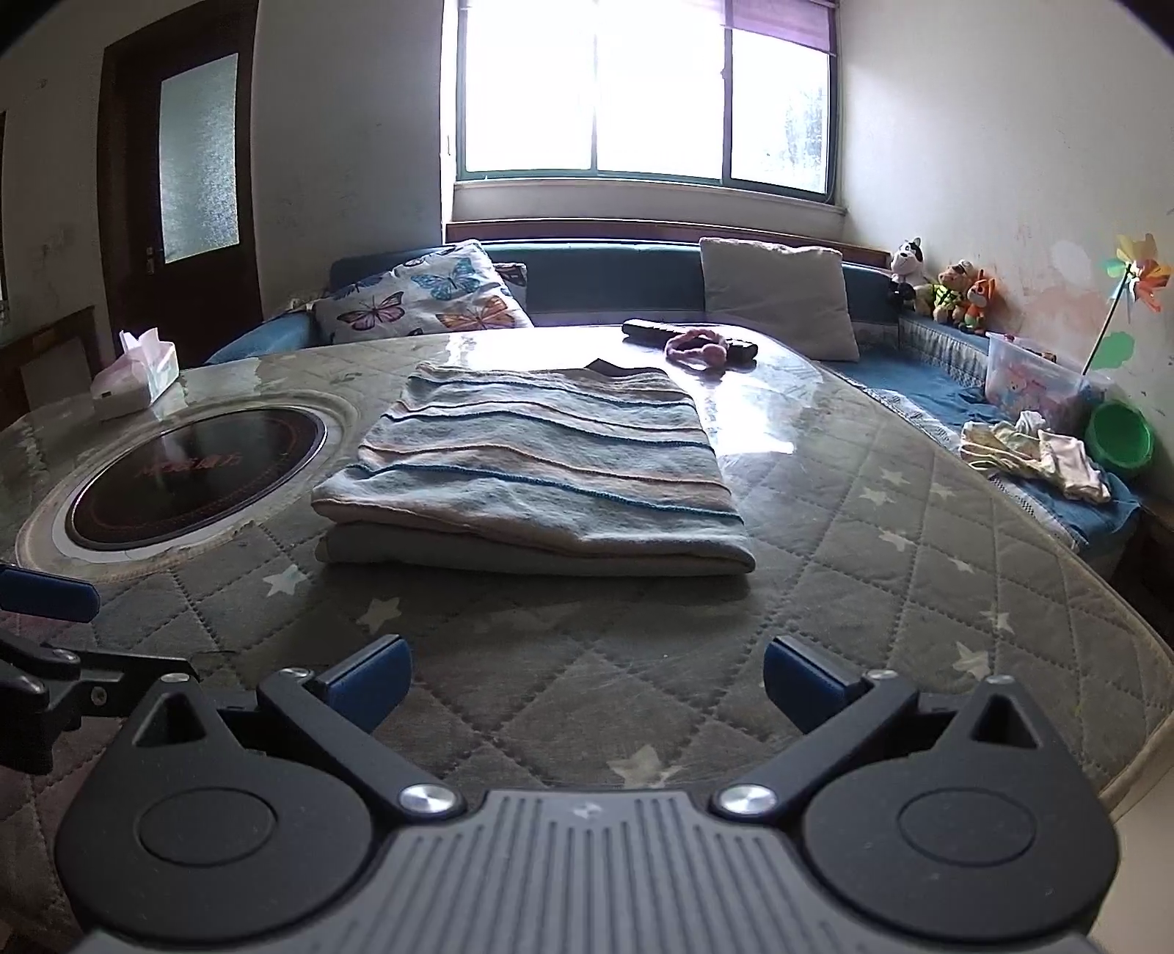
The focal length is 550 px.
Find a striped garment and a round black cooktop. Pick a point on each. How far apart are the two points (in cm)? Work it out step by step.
Striped garment: pixel (585, 472), depth: about 27.2 cm
Round black cooktop: pixel (193, 475), depth: about 32.8 cm
Difference across the image: about 29.0 cm
Depth difference = 32.8 - 27.2 = 5.6 cm
Total distance = sqrt(difference across the image^2 + depth difference^2) = sqrt(29.0^2 + 5.6^2) = 29.5 cm
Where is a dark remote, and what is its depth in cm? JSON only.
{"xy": [646, 332], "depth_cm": 61.0}
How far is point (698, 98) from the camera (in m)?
2.185
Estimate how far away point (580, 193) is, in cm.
227.2
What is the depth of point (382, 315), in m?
1.476
